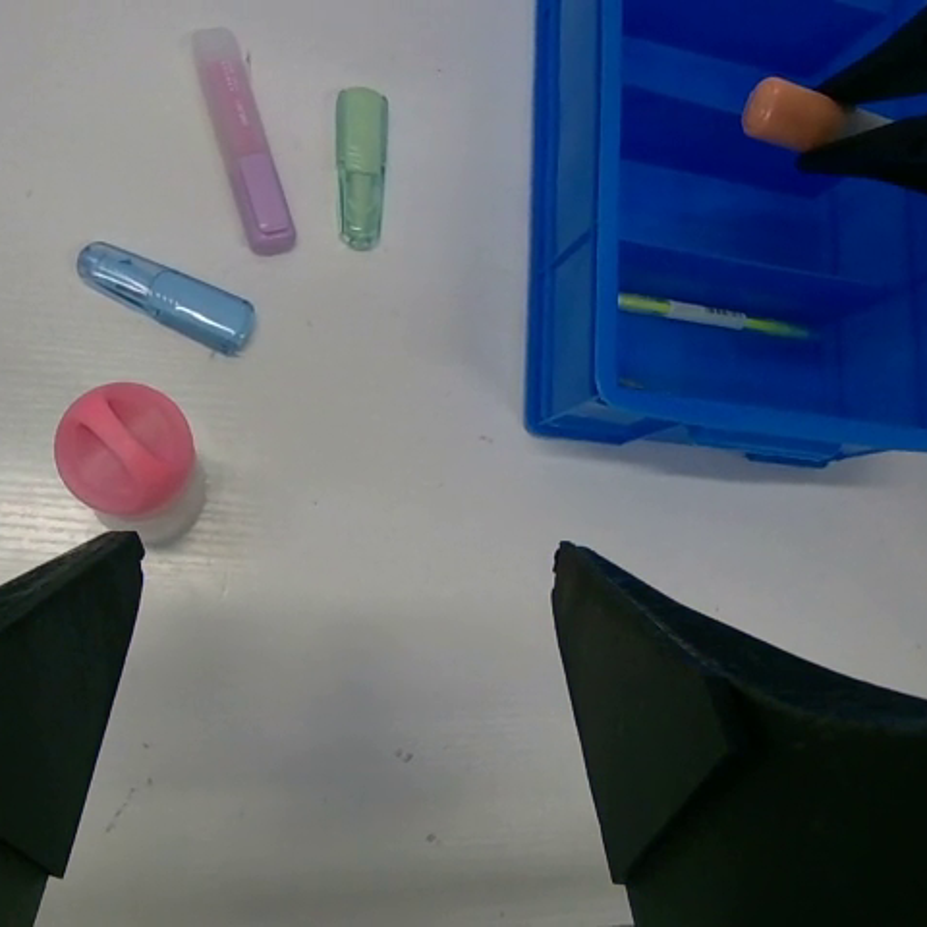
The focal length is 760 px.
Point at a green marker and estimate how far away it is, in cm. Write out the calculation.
Location: (364, 168)
Edges: (362, 87), (362, 250)
Apparent size = 250 - 87 = 163 px
Actual size ≈ 8.7 cm
Distance = focal length × actual size / apparent size = 760 × 8.7 / 163 = 40.6 cm
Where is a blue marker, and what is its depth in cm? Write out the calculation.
Location: (165, 298)
Edges: (82, 251), (250, 335)
Apparent size = √((250 - 82)² + (335 - 251)²) = 188 px
Actual size ≈ 8.6 cm
Distance = focal length × actual size / apparent size = 760 × 8.6 / 188 = 34.8 cm
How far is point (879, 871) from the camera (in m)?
0.056
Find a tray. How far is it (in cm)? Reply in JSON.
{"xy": [566, 232], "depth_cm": 36.4}
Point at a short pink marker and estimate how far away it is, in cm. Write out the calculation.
Location: (244, 151)
Edges: (221, 148), (265, 135)
Apparent size = √((265 - 221)² + (148 - 135)²) = 46 px
Actual size ≈ 2.3 cm
Distance = focal length × actual size / apparent size = 760 × 2.3 / 46 = 38.0 cm
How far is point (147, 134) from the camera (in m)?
0.374
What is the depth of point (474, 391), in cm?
39.3
